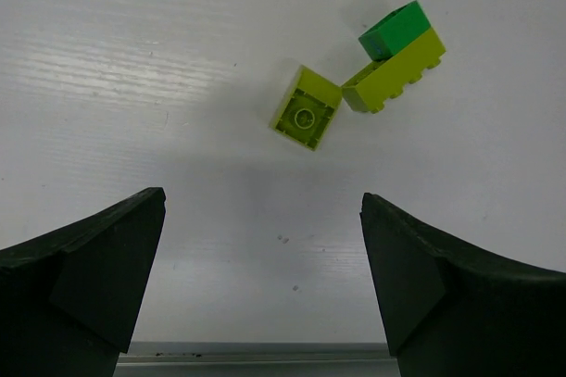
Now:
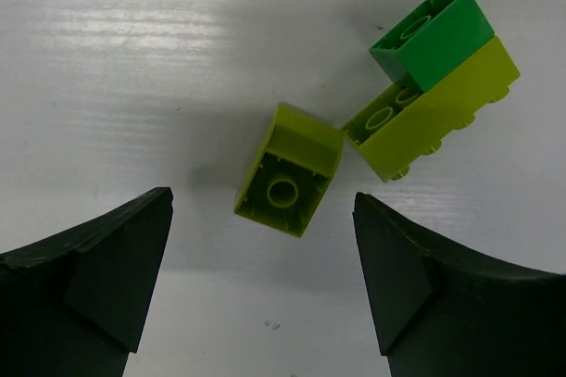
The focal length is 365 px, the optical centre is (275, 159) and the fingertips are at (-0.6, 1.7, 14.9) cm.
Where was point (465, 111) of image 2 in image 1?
[415, 70]
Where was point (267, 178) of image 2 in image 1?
[295, 107]
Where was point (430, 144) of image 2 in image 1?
[394, 90]
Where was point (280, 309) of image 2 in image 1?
[289, 225]
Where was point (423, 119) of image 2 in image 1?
[391, 73]
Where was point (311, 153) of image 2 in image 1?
[324, 92]
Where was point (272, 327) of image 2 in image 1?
[283, 241]
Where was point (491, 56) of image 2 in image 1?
[429, 38]
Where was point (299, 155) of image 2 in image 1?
[316, 92]
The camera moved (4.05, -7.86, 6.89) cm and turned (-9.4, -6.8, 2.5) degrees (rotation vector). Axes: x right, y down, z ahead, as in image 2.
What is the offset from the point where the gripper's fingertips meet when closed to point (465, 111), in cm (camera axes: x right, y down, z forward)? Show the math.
In image 1: (415, 70)
Lens distortion: small
Corrected for the turn = (415, 70) rotated by (9.4, 6.8, -2.5) degrees = (472, -12)
Disparity in y = -12 - 111 = -123 px
Pixels from centre = -12 - 159 = -171 px
Depth = (focal length * move down - pixels from centre * move ahead) / disparity = (365 * (-7.86) - (-171) * 6.89) / (-123) = (-2868.9 - (-1178.19)) / (-123) = -1690.71 / (-123) = 13.7 cm
Right of the camera = (x - centre x) * depth / focal length = (465 - 275) * 13.7 / 365 = 7.1 cm
Down from the camera = (y - centre y) * depth / focal length = (111 - 159) * 13.7 / 365 = -1.8 cm
Offset = (right, down, depth) - fingertips = (7.1, -1.8, 13.7) - (-0.6, 1.7, 14.9) = (7.7, -3.5, -1.2) cm
Would the fingertips close on that exact spot? no
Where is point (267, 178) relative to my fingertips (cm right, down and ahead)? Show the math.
In image 1: (295, 107)
Lens distortion: small
Corrected for the turn = (295, 107) rotated by (9.4, 6.8, -2.5) degrees = (337, 41)
Disparity in y = 41 - 178 = -137 px
Pixels from centre = 41 - 159 = -118 px
Depth = (focal length * move down - pixels from centre * move ahead) / disparity = (365 * (-7.86) - (-118) * 6.89) / (-137) = (-2868.9 - (-813.02)) / (-137) = -2055.88 / (-137) = 15.0 cm
Right of the camera = (x - centre x) * depth / focal length = (267 - 275) * 15.0 / 365 = -0.3 cm
Down from the camera = (y - centre y) * depth / focal length = (178 - 159) * 15.0 / 365 = 0.8 cm
Offset = (right, down, depth) - fingertips = (-0.3, 0.8, 15.0) - (-0.6, 1.7, 14.9) = (0.3, -0.9, 0.1) cm
Would the fingertips close on that exact spot? maybe
